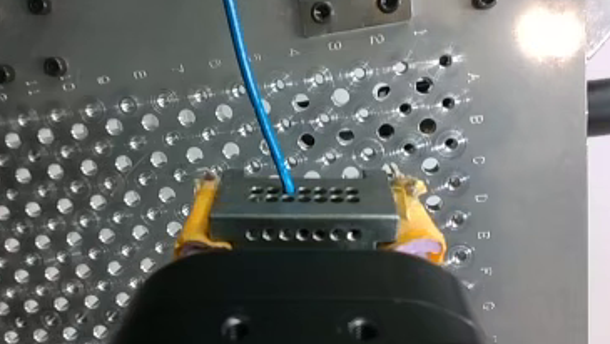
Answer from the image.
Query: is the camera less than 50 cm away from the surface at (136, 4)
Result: yep
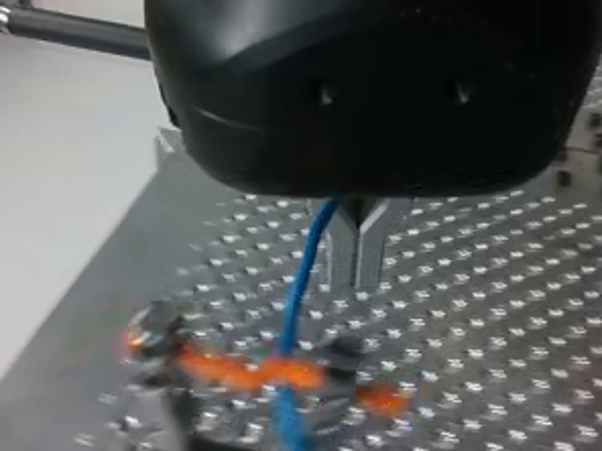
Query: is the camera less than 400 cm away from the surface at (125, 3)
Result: yep
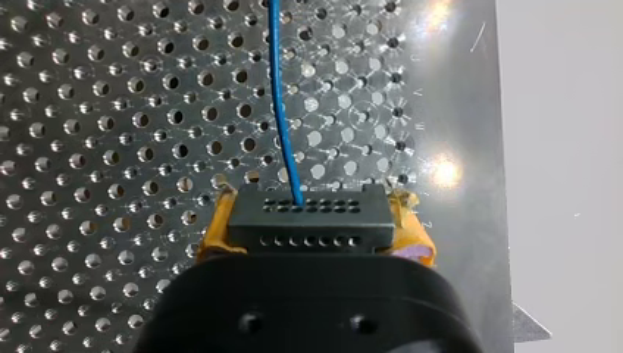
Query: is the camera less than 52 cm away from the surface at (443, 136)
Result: yep
